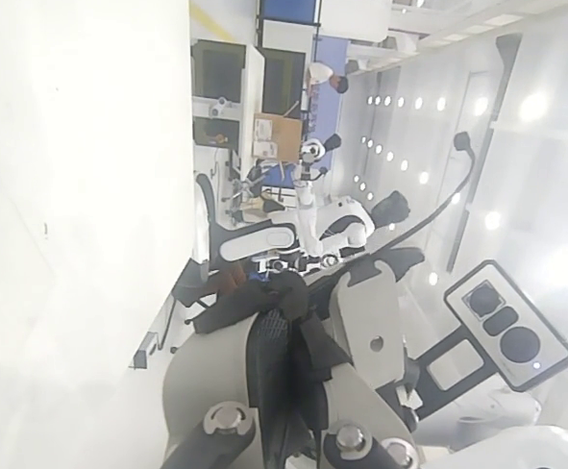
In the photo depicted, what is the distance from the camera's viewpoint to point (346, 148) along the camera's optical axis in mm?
6928

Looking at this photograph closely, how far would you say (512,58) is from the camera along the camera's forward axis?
609.5 centimetres

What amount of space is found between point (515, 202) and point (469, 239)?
0.848 m

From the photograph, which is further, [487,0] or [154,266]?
[487,0]

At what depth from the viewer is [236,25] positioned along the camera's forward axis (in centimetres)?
474.5

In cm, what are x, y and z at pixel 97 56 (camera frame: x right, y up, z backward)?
(-16.3, 14.7, -42.8)

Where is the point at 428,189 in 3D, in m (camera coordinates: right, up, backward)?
(2.222, 0.587, -6.784)

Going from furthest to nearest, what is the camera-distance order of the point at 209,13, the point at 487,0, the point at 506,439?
the point at 487,0 → the point at 209,13 → the point at 506,439

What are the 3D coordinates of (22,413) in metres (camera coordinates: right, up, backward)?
(-0.186, -0.129, -0.290)

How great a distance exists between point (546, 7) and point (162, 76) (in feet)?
20.096

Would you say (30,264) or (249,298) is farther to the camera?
(30,264)

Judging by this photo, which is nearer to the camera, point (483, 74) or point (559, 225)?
point (559, 225)

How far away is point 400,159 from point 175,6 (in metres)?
6.602

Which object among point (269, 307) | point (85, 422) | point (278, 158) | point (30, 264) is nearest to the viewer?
point (269, 307)

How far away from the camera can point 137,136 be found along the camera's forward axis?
53.3 cm

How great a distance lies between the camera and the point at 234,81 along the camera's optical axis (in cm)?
227.7

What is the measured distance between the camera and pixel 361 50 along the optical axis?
6.710m

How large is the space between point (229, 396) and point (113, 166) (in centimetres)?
40.1

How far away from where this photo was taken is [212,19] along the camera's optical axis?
385.3 centimetres

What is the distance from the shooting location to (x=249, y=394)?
10.8cm

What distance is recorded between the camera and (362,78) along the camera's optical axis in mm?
6942

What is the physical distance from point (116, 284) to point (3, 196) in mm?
199

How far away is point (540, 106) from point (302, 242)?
4.401 m
